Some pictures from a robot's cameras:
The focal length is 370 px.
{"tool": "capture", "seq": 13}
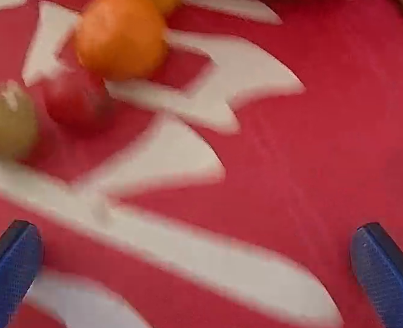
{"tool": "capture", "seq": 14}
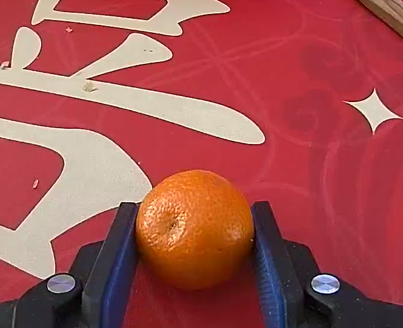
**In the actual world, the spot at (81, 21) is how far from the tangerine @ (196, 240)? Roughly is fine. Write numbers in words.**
fifteen centimetres

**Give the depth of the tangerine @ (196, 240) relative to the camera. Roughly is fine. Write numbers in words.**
ten centimetres

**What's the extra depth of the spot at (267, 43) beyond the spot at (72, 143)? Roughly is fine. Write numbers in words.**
three centimetres

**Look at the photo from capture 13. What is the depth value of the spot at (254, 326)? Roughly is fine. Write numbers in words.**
eleven centimetres

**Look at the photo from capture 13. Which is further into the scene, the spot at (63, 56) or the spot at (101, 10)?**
the spot at (63, 56)

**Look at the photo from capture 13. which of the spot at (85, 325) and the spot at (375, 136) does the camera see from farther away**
the spot at (375, 136)

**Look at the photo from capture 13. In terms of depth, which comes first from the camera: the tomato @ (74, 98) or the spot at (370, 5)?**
the tomato @ (74, 98)

